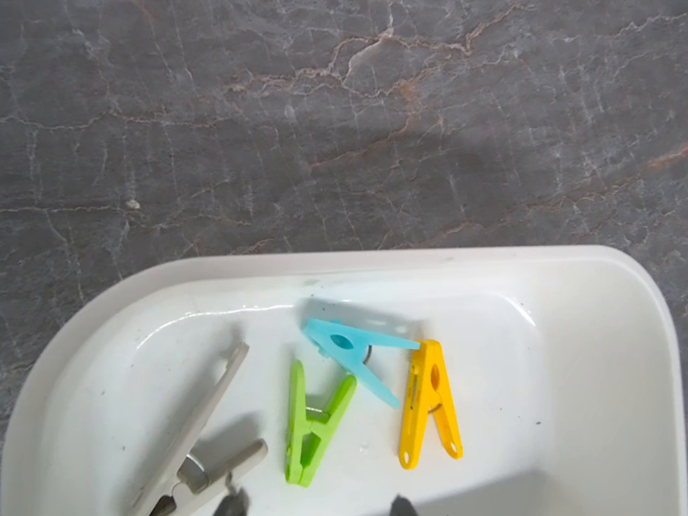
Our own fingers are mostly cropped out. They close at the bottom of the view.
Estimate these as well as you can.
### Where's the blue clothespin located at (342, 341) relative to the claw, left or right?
right

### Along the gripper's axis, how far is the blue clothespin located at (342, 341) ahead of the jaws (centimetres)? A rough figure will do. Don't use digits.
nine centimetres

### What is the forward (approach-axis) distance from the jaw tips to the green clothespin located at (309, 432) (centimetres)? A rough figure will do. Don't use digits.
seven centimetres

